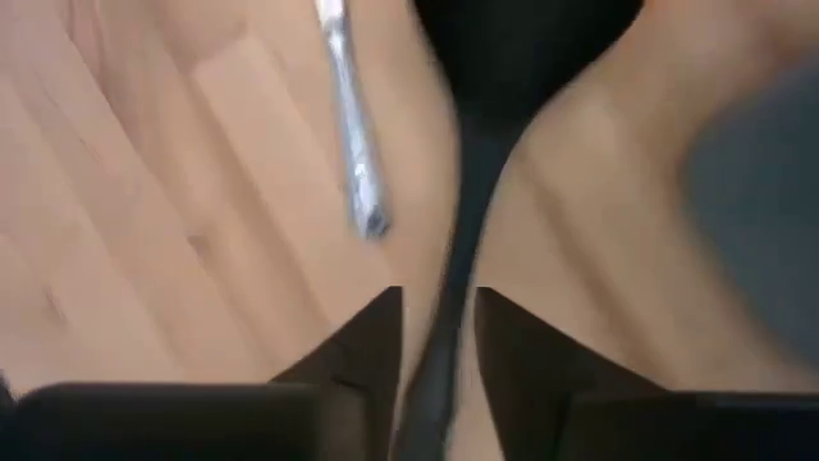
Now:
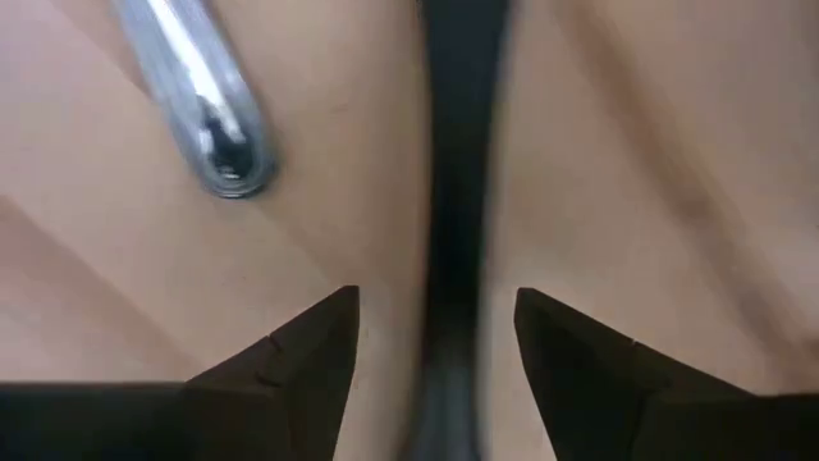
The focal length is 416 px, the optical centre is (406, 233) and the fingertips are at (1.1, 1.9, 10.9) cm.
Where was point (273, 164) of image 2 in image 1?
[387, 225]
